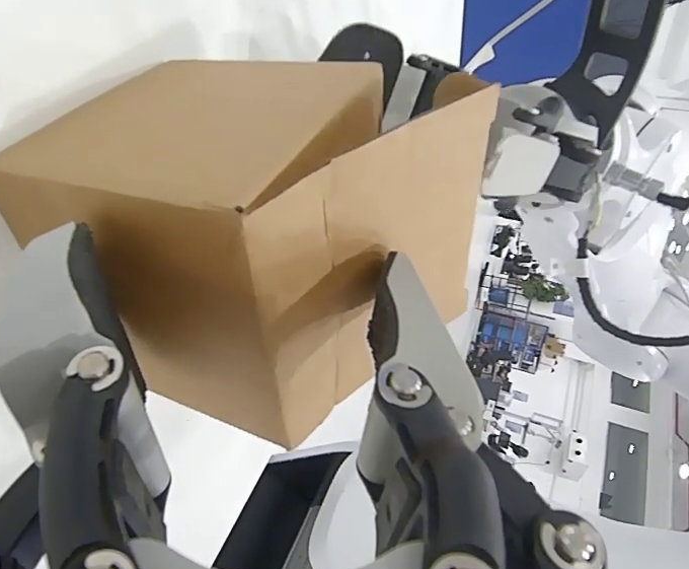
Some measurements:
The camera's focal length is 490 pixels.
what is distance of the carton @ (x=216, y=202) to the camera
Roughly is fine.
9 centimetres
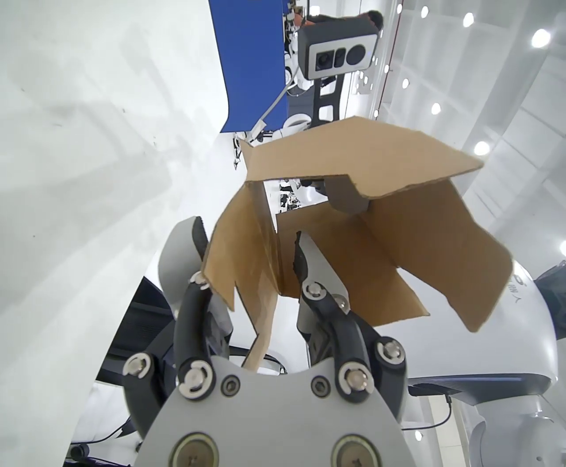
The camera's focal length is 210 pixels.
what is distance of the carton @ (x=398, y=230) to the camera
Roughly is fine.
13 centimetres
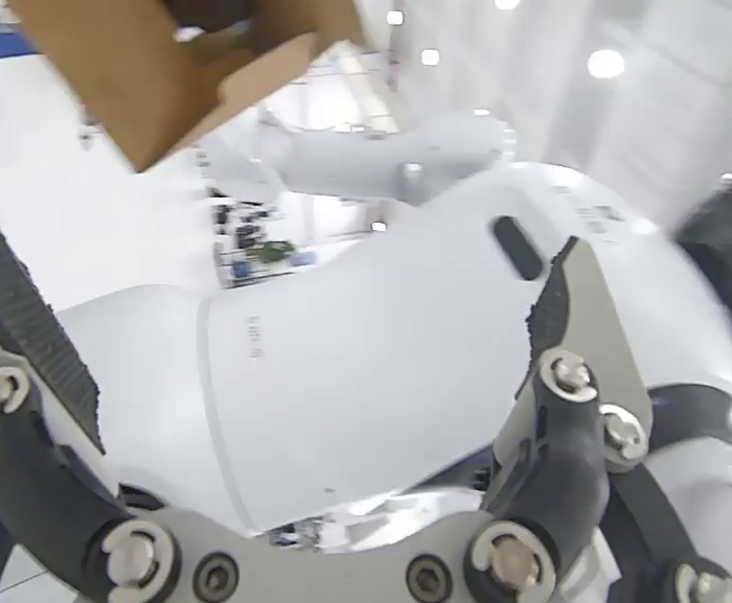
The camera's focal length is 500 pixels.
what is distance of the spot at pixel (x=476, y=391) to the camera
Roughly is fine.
38 centimetres
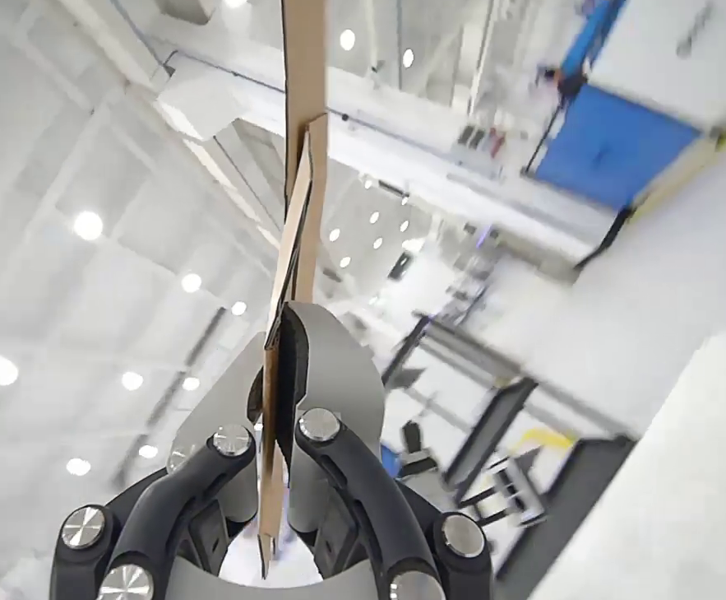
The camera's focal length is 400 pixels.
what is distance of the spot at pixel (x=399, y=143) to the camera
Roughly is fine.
383 centimetres
